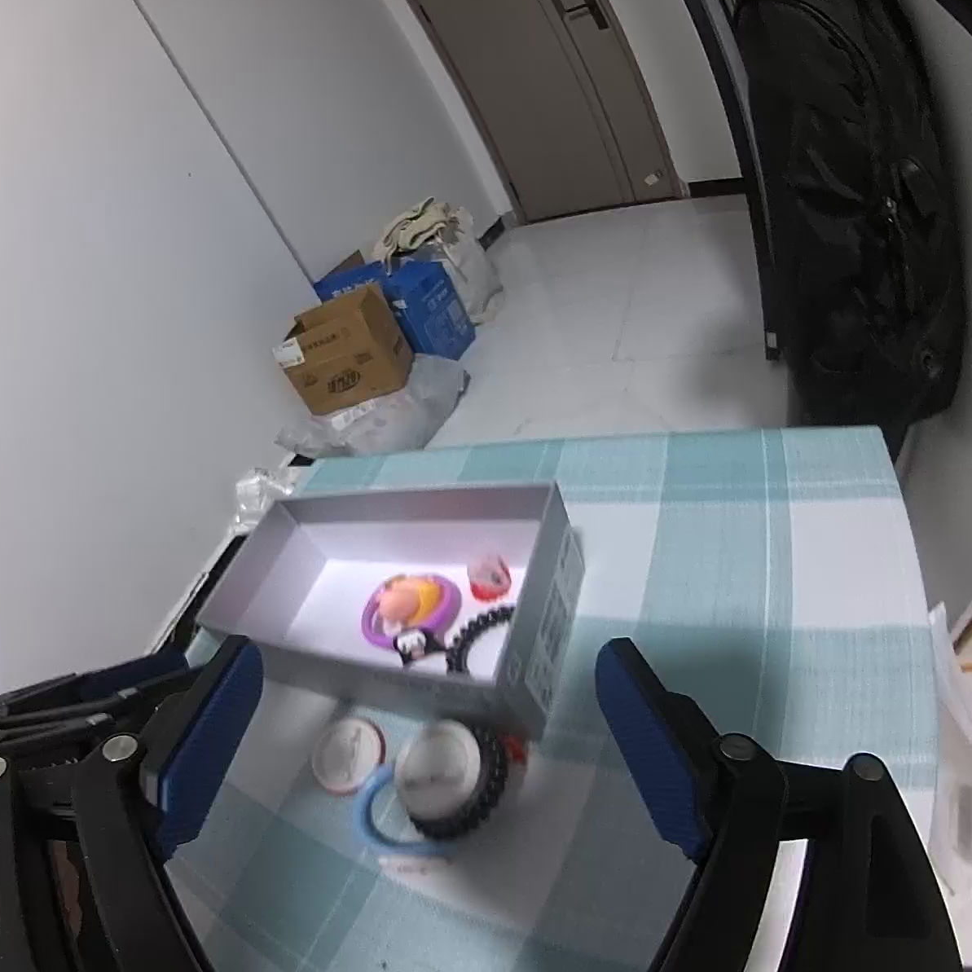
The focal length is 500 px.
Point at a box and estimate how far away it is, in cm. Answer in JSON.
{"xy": [343, 352], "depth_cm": 109.9}
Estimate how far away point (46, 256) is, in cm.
68.9
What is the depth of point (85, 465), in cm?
82.8
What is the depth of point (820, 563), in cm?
18.1
